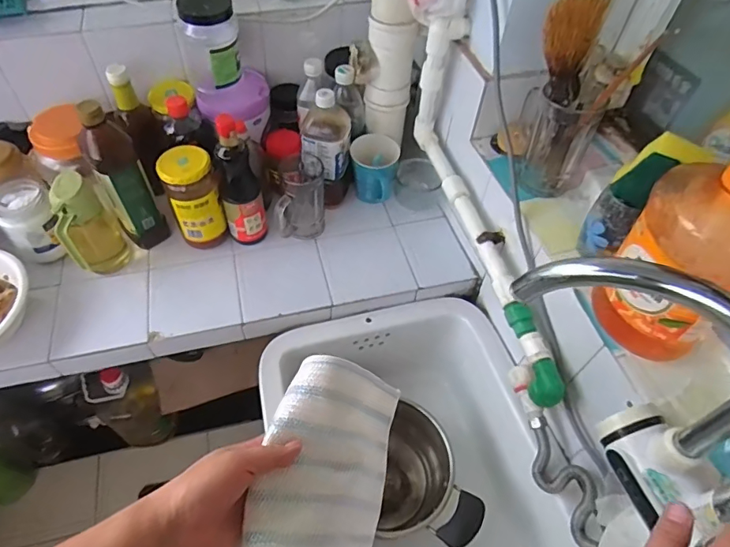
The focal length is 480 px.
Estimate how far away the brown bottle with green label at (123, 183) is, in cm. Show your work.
Edges: (87, 99), (152, 248)
Real span ≈ 27.0 cm
Span in the image = √((152 - 87)² + (248 - 99)²) = 163 px
Distance = focal length × real span / span in the image = 480 × 27.0 / 163 = 79.5 cm
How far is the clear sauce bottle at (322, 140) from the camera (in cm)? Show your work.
Edges: (326, 88), (326, 206)
Real span ≈ 21.3 cm
Span in the image = 206 - 88 = 118 px
Distance = focal length × real span / span in the image = 480 × 21.3 / 118 = 86.6 cm
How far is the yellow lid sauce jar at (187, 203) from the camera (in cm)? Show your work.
Edges: (178, 146), (206, 248)
Real span ≈ 18.3 cm
Span in the image = √((206 - 178)² + (248 - 146)²) = 106 px
Distance = focal length × real span / span in the image = 480 × 18.3 / 106 = 82.9 cm
